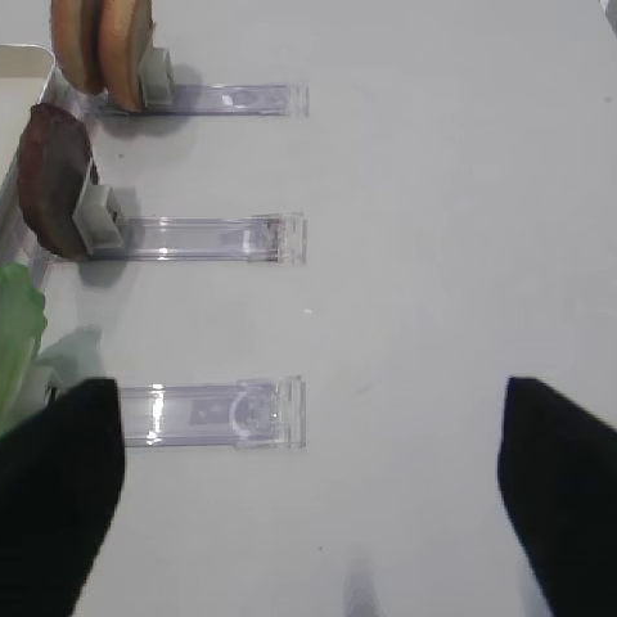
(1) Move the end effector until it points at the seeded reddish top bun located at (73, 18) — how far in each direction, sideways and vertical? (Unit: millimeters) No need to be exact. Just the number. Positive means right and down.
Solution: (-153, -80)
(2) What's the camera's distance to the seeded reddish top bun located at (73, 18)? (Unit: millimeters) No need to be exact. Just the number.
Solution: 412
